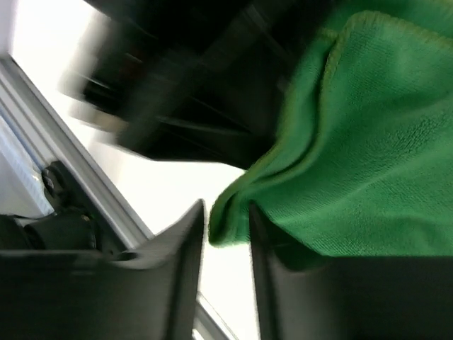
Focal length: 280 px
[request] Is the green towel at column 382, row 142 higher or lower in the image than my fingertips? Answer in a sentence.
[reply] The green towel at column 382, row 142 is higher in the image.
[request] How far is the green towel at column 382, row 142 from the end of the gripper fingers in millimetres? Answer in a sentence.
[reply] The distance separating the green towel at column 382, row 142 from the fingertips is 93 mm.
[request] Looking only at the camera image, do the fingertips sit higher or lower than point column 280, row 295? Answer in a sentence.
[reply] The fingertips are higher in the camera image.
